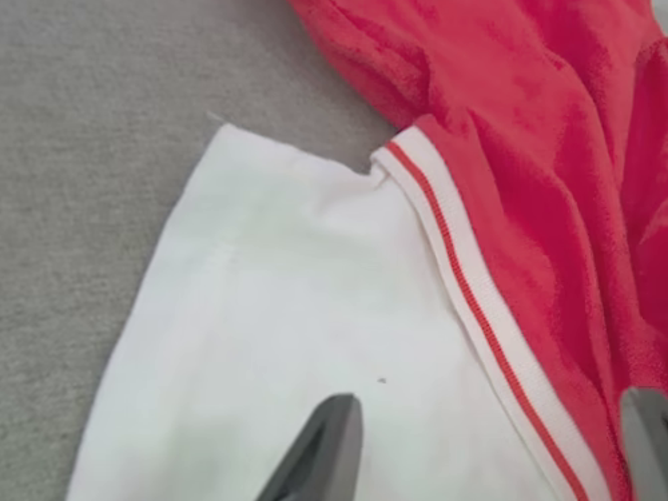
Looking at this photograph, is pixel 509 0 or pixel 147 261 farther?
pixel 509 0

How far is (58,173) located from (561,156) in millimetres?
159

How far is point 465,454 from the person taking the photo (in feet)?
0.54

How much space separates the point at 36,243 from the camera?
0.17 m

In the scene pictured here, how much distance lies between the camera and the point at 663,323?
7.37 inches

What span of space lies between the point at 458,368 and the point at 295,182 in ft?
0.22

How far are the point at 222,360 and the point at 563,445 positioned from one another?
0.09 m

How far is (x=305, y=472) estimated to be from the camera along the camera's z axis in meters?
0.09

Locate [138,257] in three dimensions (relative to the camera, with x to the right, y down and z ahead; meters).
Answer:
(-0.046, 0.002, 0.177)

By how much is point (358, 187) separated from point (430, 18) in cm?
12.0

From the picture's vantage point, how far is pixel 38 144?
0.19 meters

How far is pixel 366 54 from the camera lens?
227 mm

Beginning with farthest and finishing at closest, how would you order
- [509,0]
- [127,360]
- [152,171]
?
[509,0], [152,171], [127,360]

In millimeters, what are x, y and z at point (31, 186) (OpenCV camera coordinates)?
(-71, -15, 181)

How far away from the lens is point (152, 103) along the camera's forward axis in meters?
0.21

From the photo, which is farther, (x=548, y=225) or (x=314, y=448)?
(x=548, y=225)

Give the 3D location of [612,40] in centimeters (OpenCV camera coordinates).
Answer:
(13.0, -10.1, 30.0)

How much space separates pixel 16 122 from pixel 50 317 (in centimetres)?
6.0

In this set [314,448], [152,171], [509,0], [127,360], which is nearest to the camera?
[314,448]

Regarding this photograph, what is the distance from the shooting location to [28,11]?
224mm

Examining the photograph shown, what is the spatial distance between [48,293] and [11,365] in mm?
19

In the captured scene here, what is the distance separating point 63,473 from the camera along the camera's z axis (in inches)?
5.54
